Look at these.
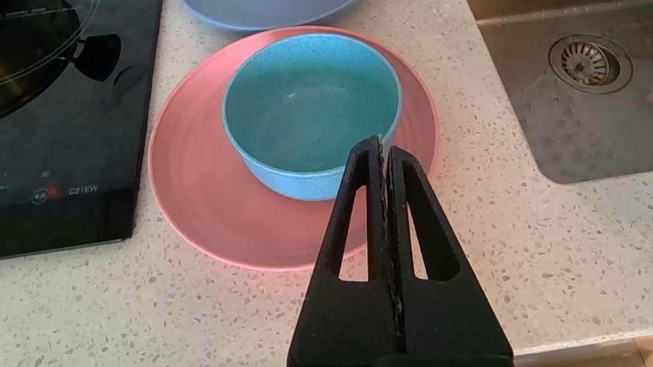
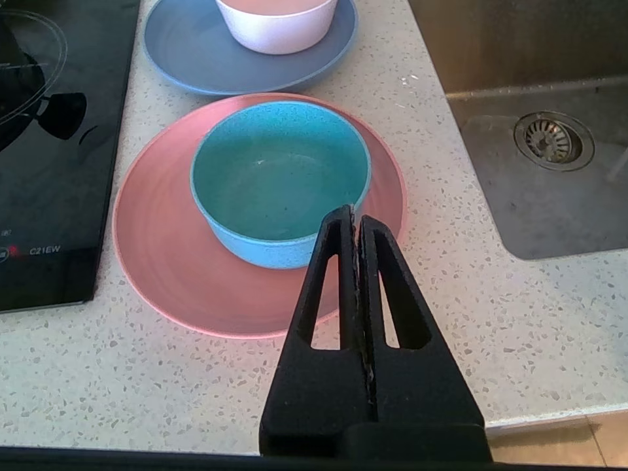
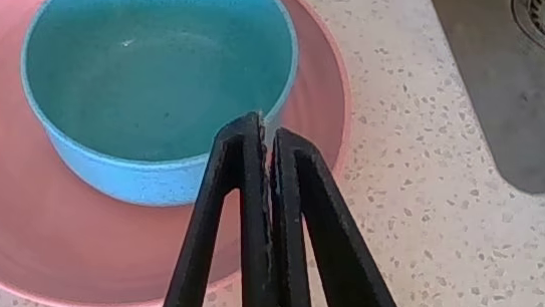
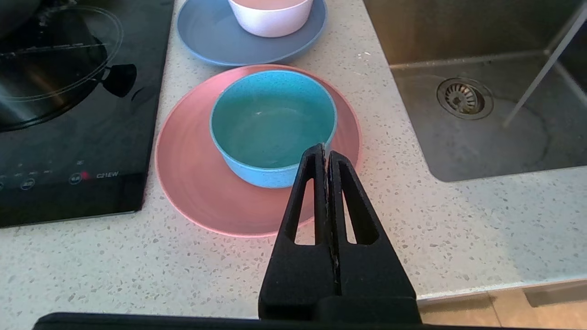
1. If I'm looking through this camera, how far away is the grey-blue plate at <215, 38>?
~38.0 cm
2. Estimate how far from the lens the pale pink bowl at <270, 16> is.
~35.5 cm
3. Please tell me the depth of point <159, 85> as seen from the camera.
~35.6 cm
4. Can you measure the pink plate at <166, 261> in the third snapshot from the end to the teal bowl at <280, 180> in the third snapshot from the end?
~9.8 cm
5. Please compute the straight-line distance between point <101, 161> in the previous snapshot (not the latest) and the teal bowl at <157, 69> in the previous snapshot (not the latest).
~9.0 cm
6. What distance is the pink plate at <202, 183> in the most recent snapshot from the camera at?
~28.5 cm
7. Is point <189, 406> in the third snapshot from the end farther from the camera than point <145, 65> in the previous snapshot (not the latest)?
No
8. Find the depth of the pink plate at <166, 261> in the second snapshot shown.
~28.0 cm
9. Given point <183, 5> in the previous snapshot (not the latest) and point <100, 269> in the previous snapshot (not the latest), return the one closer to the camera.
Point <100, 269> in the previous snapshot (not the latest)
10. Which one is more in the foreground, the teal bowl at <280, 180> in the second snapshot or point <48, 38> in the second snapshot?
The teal bowl at <280, 180> in the second snapshot
